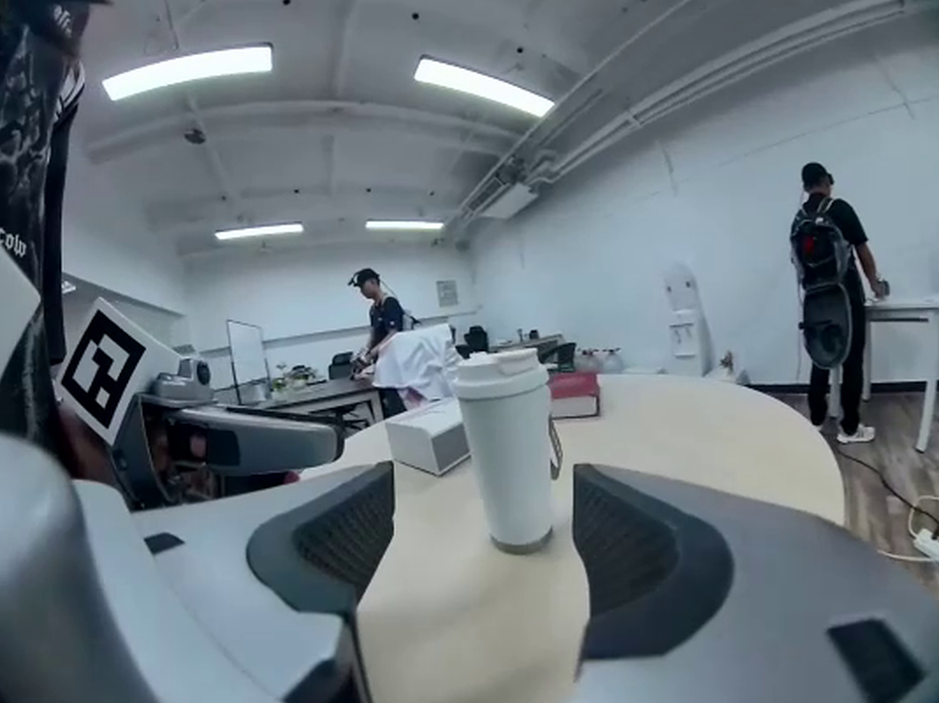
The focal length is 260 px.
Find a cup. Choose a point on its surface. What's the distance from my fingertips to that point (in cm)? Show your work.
Where the fingertips would meet: pixel (458, 458), depth ~ 10.7 cm
Cup: pixel (509, 447), depth ~ 21.4 cm
Ahead = object depth - fingertip depth = 21.4 - 10.7 = 10.7 cm
Right of the fingertips ~ 3.5 cm
Down from the fingertips ~ 4.3 cm
Distance = sqrt(ahead**2 + right**2 + down**2) = sqrt(10.7**2 + 3.5**2 + 4.3**2) = 12.1 cm
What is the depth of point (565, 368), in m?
3.29
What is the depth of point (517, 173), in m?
3.45
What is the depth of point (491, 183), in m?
3.62
